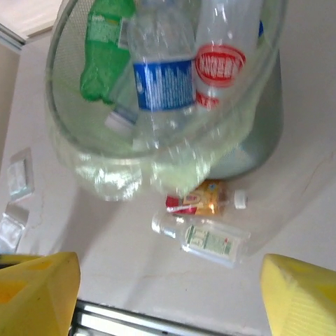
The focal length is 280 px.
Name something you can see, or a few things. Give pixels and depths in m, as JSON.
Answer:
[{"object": "red-and-white-labelled bottle", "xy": [220, 63], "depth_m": 0.235}]

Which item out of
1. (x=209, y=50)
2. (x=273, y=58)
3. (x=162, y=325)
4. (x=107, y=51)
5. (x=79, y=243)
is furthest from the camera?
(x=79, y=243)

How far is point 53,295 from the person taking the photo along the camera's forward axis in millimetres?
74

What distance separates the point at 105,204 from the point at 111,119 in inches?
12.86

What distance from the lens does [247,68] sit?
211mm

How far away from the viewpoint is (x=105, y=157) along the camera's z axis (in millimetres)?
246

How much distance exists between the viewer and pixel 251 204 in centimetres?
45.7

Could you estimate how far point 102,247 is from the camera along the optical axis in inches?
22.66

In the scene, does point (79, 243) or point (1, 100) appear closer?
point (79, 243)

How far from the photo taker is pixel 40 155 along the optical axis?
2.372 feet

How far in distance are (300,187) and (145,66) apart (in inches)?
12.69

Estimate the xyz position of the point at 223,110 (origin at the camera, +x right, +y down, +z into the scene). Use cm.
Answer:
(4.1, -4.3, 20.7)

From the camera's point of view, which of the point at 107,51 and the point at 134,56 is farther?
the point at 107,51

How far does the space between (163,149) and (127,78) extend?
0.112 metres

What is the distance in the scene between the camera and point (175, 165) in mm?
227

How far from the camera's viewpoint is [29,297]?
0.206ft

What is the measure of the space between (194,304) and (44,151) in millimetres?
526

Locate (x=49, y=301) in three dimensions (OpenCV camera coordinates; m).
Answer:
(-0.031, 0.035, 0.072)
